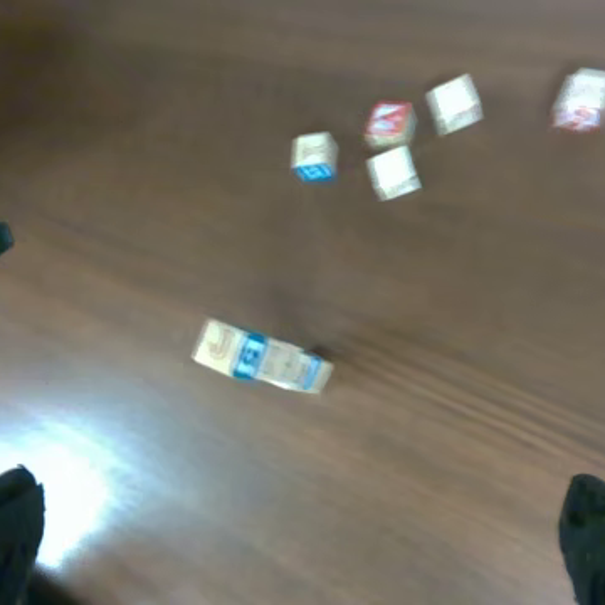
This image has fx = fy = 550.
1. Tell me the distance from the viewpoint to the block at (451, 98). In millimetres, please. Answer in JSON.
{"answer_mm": 458}
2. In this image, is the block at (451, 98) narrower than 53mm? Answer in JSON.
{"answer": true}
